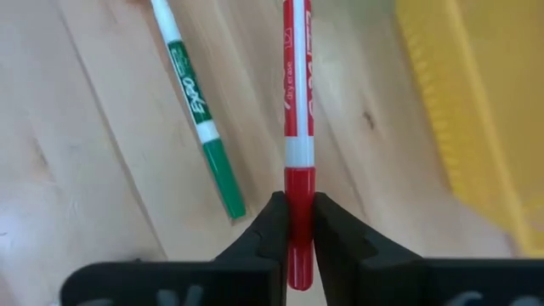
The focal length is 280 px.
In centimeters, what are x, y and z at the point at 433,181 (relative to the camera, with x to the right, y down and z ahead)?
(10.0, 1.7, 17.1)

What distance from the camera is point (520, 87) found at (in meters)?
0.168

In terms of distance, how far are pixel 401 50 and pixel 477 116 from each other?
0.068 meters

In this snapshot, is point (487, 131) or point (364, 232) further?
point (487, 131)

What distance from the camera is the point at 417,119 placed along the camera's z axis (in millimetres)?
169

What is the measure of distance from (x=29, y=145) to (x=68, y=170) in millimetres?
27

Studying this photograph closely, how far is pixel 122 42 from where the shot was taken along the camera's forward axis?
6.40 inches

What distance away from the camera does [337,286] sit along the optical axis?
0.241 feet

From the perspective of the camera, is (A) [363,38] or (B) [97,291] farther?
(A) [363,38]

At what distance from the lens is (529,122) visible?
0.168m

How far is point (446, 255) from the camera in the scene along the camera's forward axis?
172mm

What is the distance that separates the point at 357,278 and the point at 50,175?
0.606 feet

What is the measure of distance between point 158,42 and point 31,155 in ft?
0.333

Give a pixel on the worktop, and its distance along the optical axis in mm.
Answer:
(86, 171), 165 mm

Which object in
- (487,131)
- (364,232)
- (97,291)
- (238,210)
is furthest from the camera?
(238,210)

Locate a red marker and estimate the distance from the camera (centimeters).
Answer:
(297, 111), 9.5 centimeters

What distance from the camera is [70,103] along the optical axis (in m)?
0.163

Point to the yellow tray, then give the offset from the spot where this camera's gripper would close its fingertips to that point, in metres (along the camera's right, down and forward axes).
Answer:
(476, 111), offset (0.078, -0.037, 0.010)

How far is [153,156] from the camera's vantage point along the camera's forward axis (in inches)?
6.51

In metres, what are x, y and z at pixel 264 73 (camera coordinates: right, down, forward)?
(-0.005, -0.048, 0.166)
